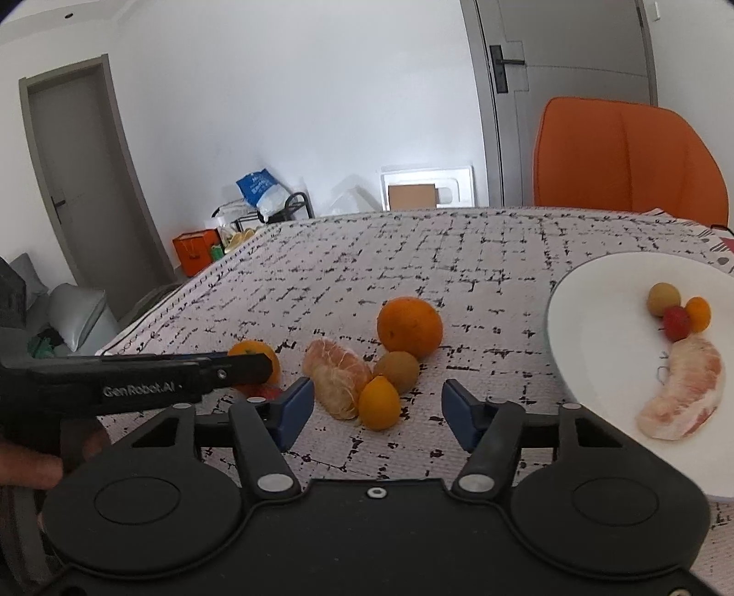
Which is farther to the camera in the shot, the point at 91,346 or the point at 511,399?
the point at 91,346

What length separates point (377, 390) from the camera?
181mm

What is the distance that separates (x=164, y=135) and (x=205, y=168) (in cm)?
51.3

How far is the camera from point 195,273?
2.397m

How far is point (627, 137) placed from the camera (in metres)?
0.513

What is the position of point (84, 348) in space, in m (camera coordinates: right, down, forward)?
(-1.257, 0.194, 1.063)

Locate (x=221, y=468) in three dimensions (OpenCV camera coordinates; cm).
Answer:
(-8.9, 9.5, 16.5)

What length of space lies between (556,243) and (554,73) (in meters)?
1.390

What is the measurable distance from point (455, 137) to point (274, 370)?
158.1cm

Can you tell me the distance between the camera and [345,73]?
4.741 ft

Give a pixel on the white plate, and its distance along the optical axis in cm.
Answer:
[592,294], 20.0 cm

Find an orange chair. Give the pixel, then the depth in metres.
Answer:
[629, 161], 0.527 metres

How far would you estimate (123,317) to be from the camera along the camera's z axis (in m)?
2.095

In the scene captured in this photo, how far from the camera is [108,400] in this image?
0.338ft

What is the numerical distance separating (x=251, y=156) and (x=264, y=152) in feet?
0.335

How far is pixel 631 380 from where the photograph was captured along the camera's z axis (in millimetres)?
160

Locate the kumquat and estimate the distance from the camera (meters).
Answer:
(379,402), 0.177 meters

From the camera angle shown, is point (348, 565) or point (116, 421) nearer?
point (348, 565)

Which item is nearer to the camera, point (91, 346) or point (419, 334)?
point (419, 334)

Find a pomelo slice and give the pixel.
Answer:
(684, 392)

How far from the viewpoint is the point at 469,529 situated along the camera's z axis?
4.5 cm
